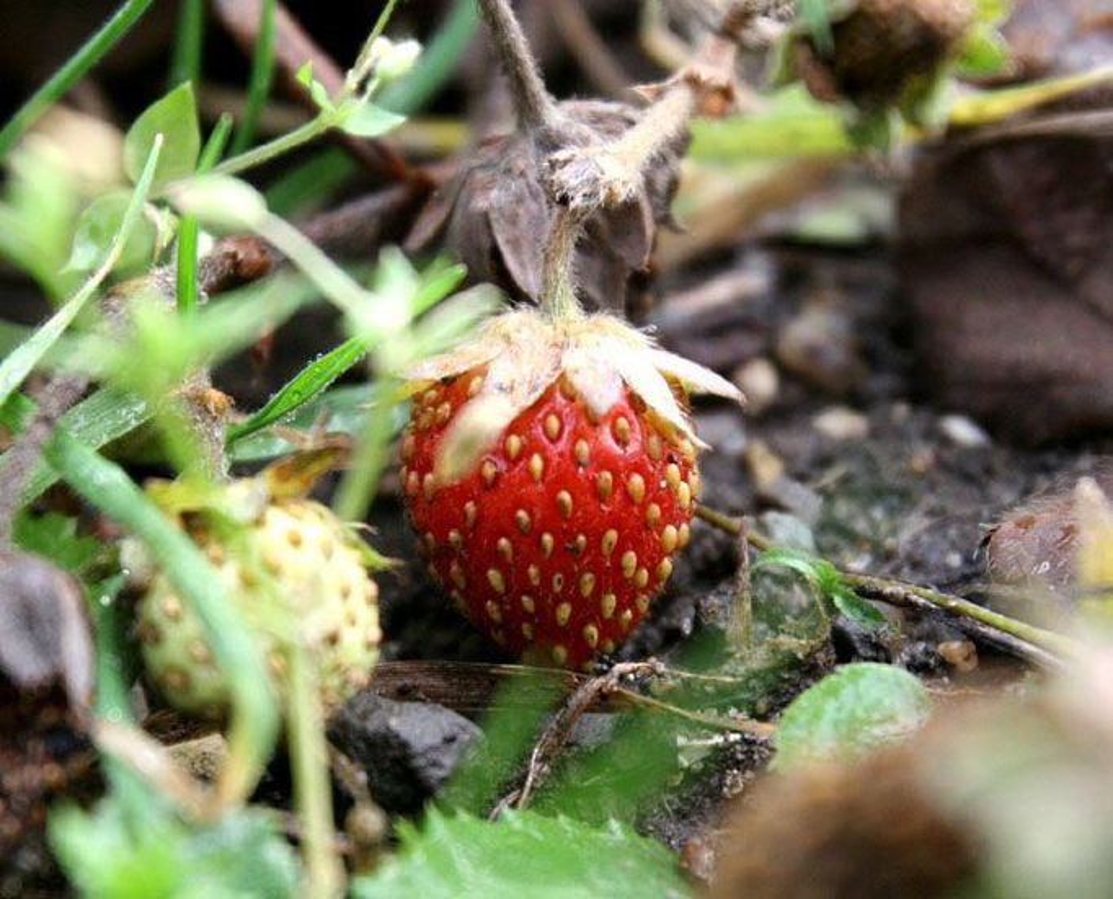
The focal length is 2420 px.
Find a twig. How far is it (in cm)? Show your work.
Location: (935, 604)
Edges: (697, 513), (1073, 653)
Apparent span = √((1073 - 697)² + (653 - 513)²) = 401 px
Physical span ≈ 2.1 cm
Distance = focal length × physical span / apparent span = 2420 × 2.1 / 401 = 12.7 cm
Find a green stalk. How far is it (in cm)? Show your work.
Location: (199, 599)
Edges: (62, 433), (271, 749)
Apparent span = √((271 - 62)² + (749 - 433)²) = 379 px
Physical span ≈ 1.6 cm
Distance = focal length × physical span / apparent span = 2420 × 1.6 / 379 = 10.2 cm
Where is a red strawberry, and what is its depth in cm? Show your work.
Location: (552, 478)
Edges: (545, 658), (562, 318)
Apparent span = √((562 - 545)² + (658 - 318)²) = 340 px
Physical span ≈ 1.8 cm
Distance = focal length × physical span / apparent span = 2420 × 1.8 / 340 = 12.8 cm
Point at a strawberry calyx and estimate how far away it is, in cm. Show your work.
Location: (552, 361)
Edges: (408, 390), (731, 384)
Apparent span = √((731 - 408)² + (390 - 384)²) = 323 px
Physical span ≈ 1.7 cm
Distance = focal length × physical span / apparent span = 2420 × 1.7 / 323 = 12.7 cm
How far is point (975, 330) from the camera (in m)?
0.169
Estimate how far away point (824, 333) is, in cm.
17.8
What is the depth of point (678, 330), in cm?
17.5
